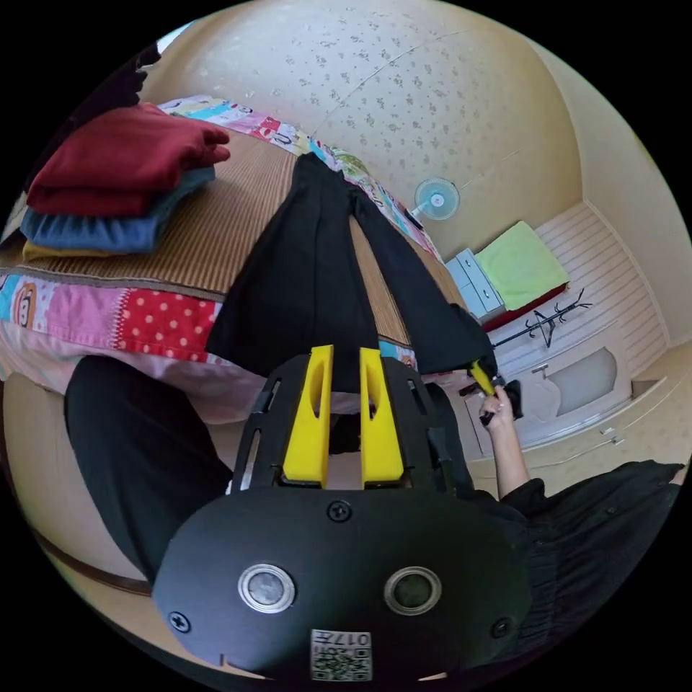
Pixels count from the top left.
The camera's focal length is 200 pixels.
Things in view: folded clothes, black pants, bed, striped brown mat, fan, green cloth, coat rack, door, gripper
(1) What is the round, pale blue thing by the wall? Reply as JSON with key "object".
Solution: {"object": "fan"}
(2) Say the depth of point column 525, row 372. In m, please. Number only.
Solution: 1.846
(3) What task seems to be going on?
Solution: Folding clothes on a bed
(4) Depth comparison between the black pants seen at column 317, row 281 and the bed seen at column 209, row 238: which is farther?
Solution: black pants
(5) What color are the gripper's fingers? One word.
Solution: Yellow
